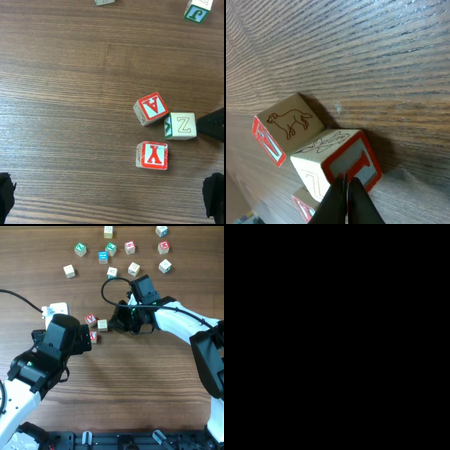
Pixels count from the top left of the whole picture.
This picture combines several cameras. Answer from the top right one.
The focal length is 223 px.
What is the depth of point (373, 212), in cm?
6.4
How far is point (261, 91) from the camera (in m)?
0.18
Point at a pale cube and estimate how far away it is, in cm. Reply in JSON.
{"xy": [335, 157], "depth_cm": 9.6}
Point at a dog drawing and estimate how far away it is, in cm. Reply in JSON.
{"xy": [286, 119], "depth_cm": 12.6}
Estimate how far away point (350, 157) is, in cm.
10.0
